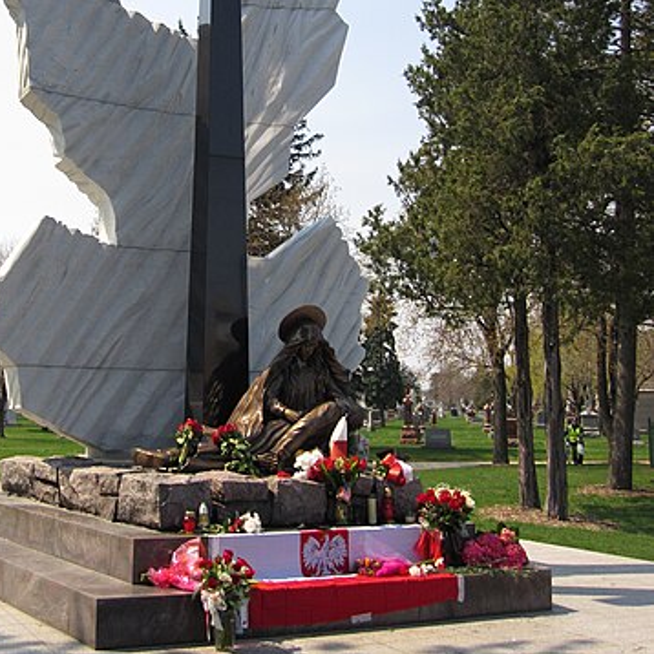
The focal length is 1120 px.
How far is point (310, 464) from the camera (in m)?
8.55
